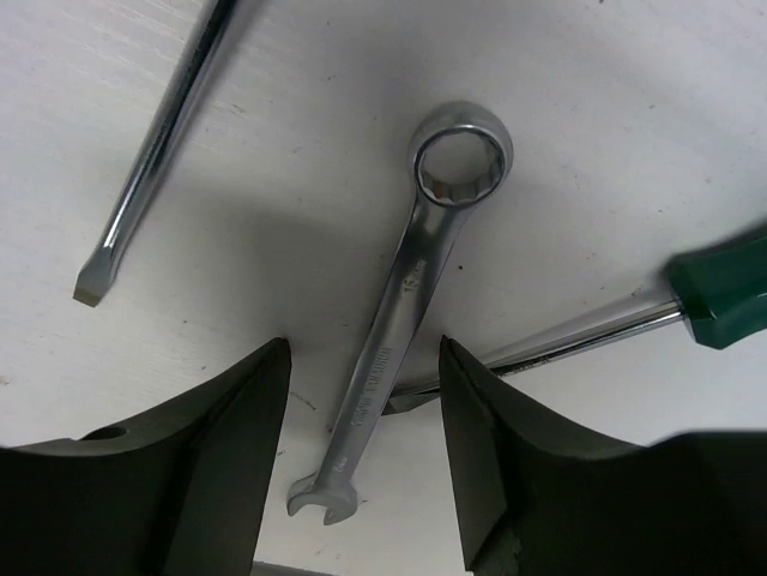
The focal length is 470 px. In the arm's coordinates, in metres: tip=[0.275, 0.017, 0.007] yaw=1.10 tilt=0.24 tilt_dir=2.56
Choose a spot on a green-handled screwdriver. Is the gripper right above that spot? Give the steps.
Green-handled screwdriver: at (720, 282)
Going straight down, the gripper lands at: (364, 347)
Offset right in the image ≈ 0.091 m
Offset up in the image ≈ 0.035 m
Image right, in the arm's axes = (cos(yaw), sin(yaw)) = (cos(1.10), sin(1.10)) = (0.454, 0.891)
Image up, in the arm's axes = (-sin(yaw), cos(yaw)) = (-0.891, 0.454)
Move = offset right × image right + offset up × image up = 0.091 × (0.454, 0.891) + 0.035 × (-0.891, 0.454) = (0.010, 0.097) m
Target = tip + move = (0.275, 0.017) + (0.010, 0.097) = (0.285, 0.114) m
Distance to move = √(0.010² + 0.097²) = 0.098 m
Lined up (within 0.02 m)? 0.098 ≥ 0.02, so no
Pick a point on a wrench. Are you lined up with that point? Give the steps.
Wrench: at (444, 207)
Going straight down, the gripper lands at: (364, 347)
Offset right in the image ≈ 0.021 m
Offset up in the image ≈ 0.052 m
Image right, in the arm's axes = (cos(yaw), sin(yaw)) = (cos(1.10), sin(1.10)) = (0.454, 0.891)
Image up, in the arm's axes = (-sin(yaw), cos(yaw)) = (-0.891, 0.454)
Move = offset right × image right + offset up × image up = 0.021 × (0.454, 0.891) + 0.052 × (-0.891, 0.454) = (-0.037, 0.042) m
Target = tip + move = (0.275, 0.017) + (-0.037, 0.042) = (0.238, 0.059) m
Distance to move = √((-0.037)² + 0.042²) = 0.056 m
Lined up (within 0.02 m)? 0.056 ≥ 0.02, so no
